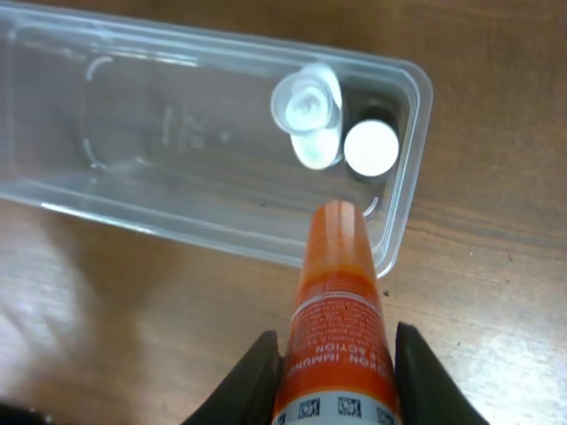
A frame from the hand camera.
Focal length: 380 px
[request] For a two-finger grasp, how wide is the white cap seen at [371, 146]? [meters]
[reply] 0.031 m.
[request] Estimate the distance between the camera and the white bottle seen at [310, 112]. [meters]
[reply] 0.184 m.
